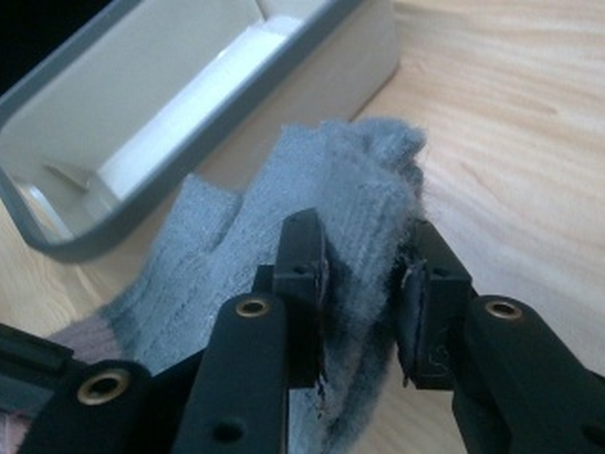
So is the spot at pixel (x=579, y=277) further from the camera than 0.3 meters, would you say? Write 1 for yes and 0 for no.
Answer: 0
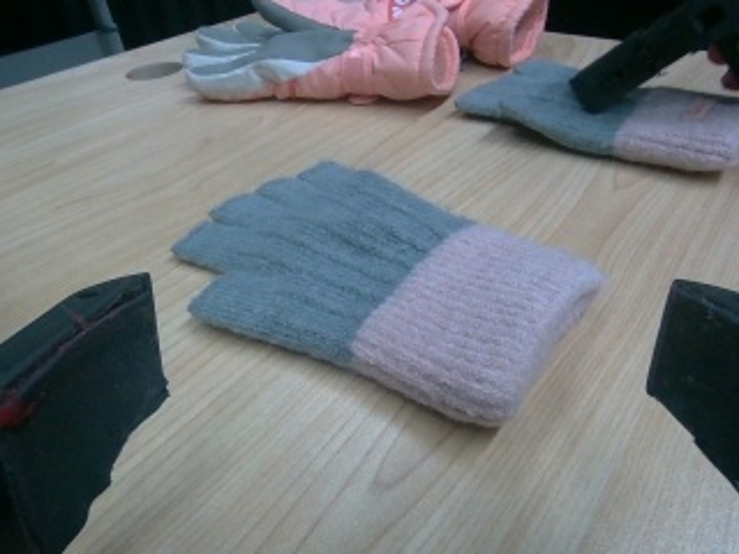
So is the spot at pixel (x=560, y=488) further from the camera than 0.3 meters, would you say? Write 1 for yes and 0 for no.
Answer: 0
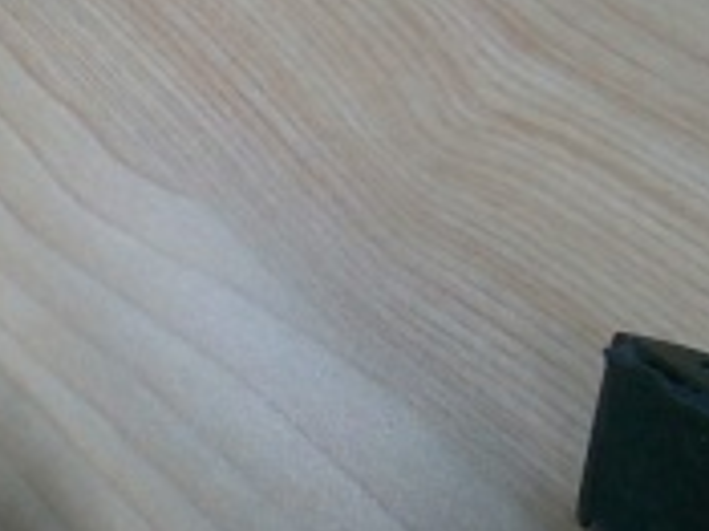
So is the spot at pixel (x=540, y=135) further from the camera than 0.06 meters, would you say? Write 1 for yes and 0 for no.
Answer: 1
